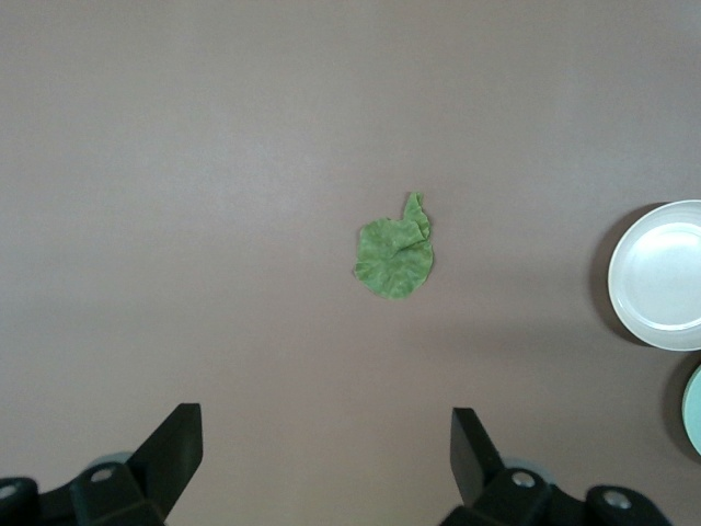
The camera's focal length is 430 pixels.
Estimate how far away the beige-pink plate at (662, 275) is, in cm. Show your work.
Physical size ≈ 17.6 cm
Edges: (653, 210), (653, 345)
Apparent size = 345 − 210 = 135 px
Depth = focal length × physical size / apparent size = 430 × 17.6 / 135 = 56.1 cm
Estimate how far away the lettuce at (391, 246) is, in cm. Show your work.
Physical size ≈ 10.3 cm
Edges: (357, 246), (432, 246)
Apparent size = 432 − 357 = 75 px
Depth = focal length × physical size / apparent size = 430 × 10.3 / 75 = 59.1 cm
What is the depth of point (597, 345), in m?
0.587
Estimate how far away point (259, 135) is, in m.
0.587
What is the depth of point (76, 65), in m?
0.593
